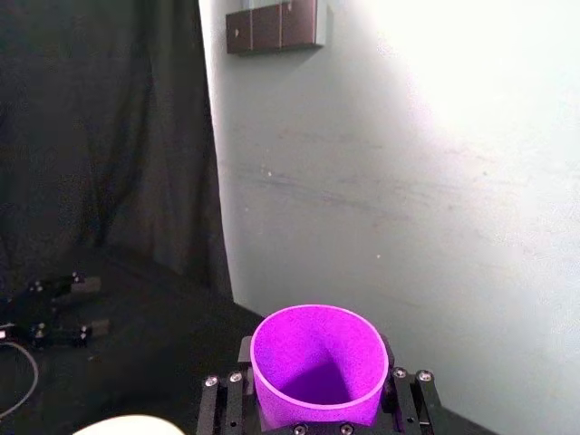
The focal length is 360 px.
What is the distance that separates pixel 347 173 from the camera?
2.587 ft

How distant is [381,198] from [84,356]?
0.60 metres

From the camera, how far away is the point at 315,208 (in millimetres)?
867

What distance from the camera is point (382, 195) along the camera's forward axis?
749mm

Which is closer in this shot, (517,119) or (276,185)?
(517,119)

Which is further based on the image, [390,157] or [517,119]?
[390,157]

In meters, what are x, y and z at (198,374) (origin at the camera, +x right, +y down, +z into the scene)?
(-0.125, 0.217, 0.491)

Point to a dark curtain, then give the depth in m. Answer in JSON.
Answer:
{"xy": [99, 128], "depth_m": 0.838}

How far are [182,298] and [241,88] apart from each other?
0.56 m

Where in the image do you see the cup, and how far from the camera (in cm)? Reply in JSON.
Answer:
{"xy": [316, 362], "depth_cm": 16.2}

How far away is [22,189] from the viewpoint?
77.2cm

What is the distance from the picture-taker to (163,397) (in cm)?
45.9

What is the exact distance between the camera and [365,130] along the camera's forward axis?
741 millimetres

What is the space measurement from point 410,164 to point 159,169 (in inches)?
25.38

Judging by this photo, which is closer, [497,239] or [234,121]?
[497,239]

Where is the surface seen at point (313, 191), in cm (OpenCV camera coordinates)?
(5.7, -6.3, 85.8)

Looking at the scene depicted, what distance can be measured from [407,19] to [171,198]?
716mm

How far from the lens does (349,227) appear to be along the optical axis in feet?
2.69

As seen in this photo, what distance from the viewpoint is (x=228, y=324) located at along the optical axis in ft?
1.94
